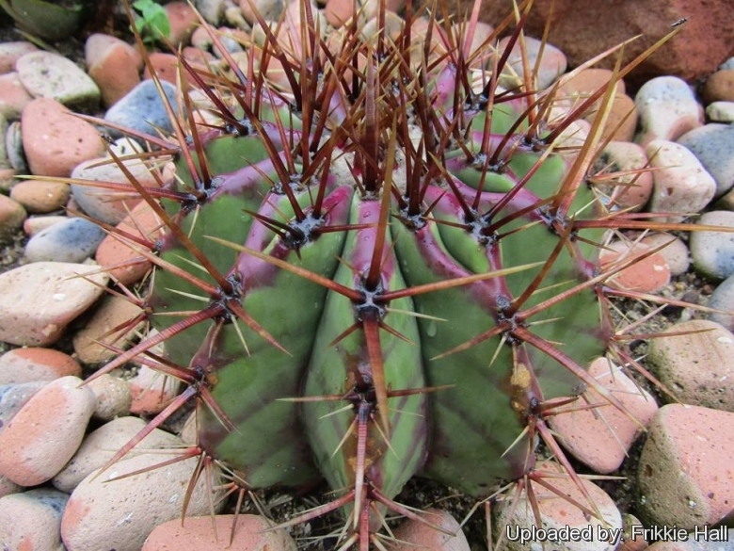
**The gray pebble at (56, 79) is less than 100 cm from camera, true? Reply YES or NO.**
YES

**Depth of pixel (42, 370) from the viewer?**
36.5 cm

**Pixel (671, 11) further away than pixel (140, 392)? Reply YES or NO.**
YES

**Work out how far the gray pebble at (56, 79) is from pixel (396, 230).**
26.8 cm

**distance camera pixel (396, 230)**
27.4 cm

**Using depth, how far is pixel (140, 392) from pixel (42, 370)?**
4.1 cm

